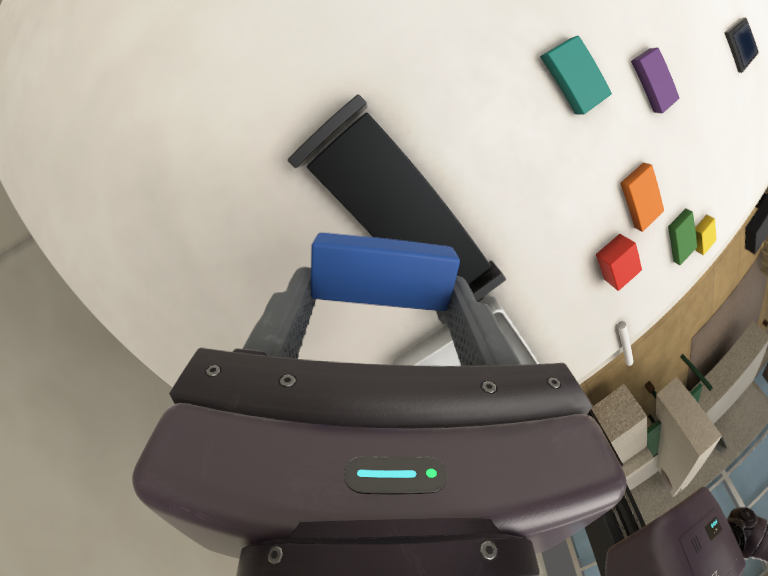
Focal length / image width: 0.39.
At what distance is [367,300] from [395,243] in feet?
0.101

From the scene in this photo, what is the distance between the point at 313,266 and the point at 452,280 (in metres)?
0.066

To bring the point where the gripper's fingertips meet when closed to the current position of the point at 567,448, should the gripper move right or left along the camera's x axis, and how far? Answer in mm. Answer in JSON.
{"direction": "right", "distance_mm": 43}

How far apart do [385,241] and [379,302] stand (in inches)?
1.18

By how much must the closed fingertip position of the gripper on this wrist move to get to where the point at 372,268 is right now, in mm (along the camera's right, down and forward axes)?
(-3, -9, -25)

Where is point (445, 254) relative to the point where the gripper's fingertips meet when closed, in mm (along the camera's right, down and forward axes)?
(31, -16, -24)

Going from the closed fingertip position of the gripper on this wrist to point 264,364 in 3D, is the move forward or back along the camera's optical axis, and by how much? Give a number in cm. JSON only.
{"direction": "back", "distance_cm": 9.2}

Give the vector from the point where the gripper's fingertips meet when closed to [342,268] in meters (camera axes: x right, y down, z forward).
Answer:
(-0.017, -0.009, -0.025)

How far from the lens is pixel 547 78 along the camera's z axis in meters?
0.227

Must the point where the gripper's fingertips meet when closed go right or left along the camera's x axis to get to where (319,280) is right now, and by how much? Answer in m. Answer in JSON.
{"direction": "left", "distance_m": 0.029}

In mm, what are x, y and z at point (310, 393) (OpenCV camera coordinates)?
(-17, 25, 66)

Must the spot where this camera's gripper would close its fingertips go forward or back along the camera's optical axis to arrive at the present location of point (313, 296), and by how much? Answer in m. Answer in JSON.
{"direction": "back", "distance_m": 0.019}

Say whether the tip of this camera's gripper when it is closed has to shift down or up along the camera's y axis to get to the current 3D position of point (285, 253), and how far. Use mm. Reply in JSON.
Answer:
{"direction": "up", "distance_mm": 37}

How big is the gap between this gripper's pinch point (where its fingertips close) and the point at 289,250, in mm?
186

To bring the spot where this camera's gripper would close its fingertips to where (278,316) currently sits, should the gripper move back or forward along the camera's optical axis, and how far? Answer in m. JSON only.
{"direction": "back", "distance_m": 0.051}

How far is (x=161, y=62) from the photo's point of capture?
19.9 cm

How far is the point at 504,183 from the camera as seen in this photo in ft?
0.934

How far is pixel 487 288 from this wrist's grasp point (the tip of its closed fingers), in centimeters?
17.8

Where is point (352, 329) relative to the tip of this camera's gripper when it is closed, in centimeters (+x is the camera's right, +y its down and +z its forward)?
(-3.7, 5.1, 20.3)

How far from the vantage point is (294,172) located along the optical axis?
0.905ft
